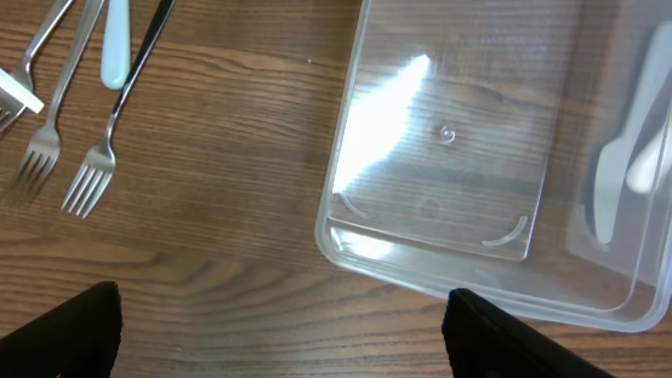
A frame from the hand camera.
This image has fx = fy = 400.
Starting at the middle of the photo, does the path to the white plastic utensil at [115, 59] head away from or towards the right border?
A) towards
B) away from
B
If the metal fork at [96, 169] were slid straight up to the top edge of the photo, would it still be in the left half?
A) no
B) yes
B
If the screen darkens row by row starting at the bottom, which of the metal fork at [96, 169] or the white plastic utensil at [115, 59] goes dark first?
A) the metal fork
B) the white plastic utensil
A
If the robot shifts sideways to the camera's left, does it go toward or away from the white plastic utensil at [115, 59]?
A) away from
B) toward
B
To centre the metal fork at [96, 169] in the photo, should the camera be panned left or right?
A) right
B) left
B
